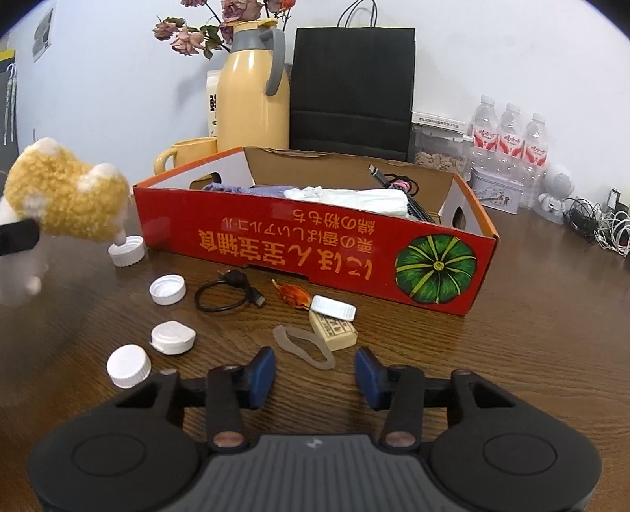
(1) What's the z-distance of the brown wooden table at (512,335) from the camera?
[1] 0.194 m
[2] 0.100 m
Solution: [1]
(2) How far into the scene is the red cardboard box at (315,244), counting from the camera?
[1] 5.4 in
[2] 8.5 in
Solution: [2]
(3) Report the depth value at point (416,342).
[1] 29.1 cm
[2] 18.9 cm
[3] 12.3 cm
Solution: [2]
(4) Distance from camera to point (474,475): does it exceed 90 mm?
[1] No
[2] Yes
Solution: [1]
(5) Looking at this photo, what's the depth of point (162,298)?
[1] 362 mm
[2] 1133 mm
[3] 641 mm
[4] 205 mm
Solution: [4]
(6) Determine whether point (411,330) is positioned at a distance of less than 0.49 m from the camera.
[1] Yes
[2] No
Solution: [1]
